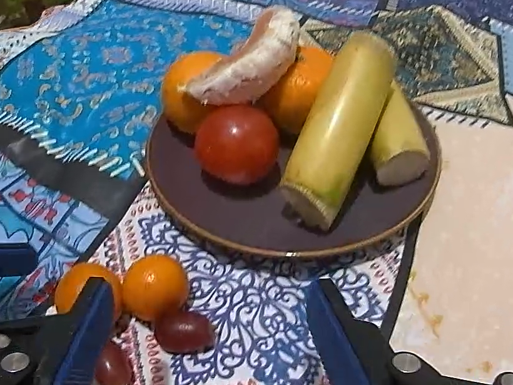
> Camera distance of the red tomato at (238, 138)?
Relative to the camera, the red tomato at (238, 138) sits at a depth of 21.1 cm.
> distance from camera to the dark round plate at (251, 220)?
The camera sees the dark round plate at (251, 220) at a depth of 21.6 cm.
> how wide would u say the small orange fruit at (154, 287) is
The estimated width of the small orange fruit at (154, 287) is 3.3 cm.
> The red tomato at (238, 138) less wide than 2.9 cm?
No
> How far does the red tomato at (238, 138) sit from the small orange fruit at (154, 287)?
Measured point to point, the small orange fruit at (154, 287) and the red tomato at (238, 138) are 9.2 cm apart.
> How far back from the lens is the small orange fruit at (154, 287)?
In this image, the depth of the small orange fruit at (154, 287) is roughly 17.3 cm.
